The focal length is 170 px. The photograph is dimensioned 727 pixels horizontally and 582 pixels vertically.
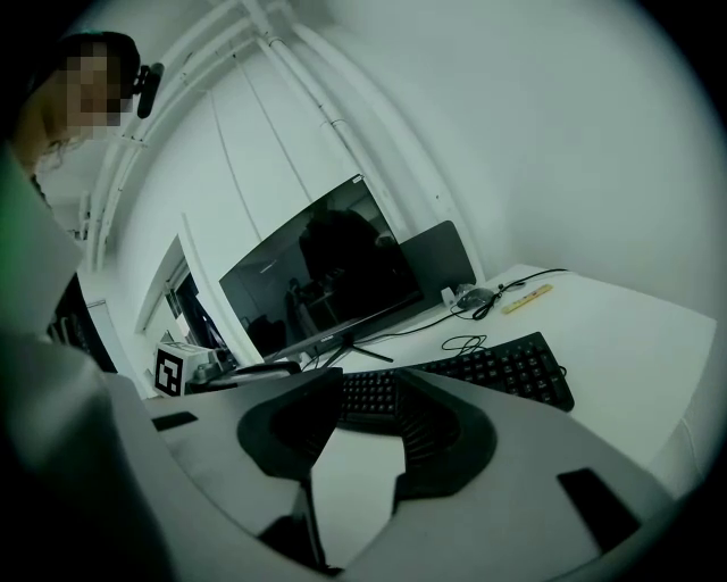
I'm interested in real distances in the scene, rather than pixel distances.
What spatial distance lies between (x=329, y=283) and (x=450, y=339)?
34.8 centimetres

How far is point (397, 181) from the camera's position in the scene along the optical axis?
0.60 meters

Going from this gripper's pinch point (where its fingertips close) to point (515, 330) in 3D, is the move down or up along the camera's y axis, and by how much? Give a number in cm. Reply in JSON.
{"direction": "down", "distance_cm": 3.6}

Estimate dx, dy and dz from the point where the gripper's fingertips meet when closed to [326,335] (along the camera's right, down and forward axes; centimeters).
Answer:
(-10.9, 9.7, 41.1)

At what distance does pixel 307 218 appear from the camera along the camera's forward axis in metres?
0.45

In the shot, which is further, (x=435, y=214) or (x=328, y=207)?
(x=435, y=214)

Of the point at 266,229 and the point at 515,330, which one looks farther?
the point at 266,229

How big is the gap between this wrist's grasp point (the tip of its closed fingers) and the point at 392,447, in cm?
22.6

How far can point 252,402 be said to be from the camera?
50 millimetres

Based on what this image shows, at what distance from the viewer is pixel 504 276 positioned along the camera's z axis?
49.1cm

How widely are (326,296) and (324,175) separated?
525 mm

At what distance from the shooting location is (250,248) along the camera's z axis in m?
0.75

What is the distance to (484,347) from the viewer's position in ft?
0.99

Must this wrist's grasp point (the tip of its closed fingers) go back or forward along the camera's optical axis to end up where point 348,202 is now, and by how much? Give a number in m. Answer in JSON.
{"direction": "forward", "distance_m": 0.314}

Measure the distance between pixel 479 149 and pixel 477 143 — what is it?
2.5cm

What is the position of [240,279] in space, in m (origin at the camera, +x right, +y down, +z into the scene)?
(-0.432, -0.030, 0.526)

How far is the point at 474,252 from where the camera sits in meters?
0.54

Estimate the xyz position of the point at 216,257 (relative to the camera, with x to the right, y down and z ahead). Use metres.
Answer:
(-0.823, -0.169, 0.781)

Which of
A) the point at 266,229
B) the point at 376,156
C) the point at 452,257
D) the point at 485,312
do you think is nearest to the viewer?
the point at 485,312

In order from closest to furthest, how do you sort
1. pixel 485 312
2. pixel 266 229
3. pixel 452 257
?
pixel 485 312
pixel 452 257
pixel 266 229

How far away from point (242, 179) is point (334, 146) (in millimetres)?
531

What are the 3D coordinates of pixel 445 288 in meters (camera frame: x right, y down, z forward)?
(0.272, 0.001, 0.542)

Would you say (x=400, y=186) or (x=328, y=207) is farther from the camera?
(x=400, y=186)

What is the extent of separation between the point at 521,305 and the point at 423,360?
0.919 ft

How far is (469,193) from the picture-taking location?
0.55m

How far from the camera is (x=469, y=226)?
1.877 ft

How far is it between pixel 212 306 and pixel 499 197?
1.51 m
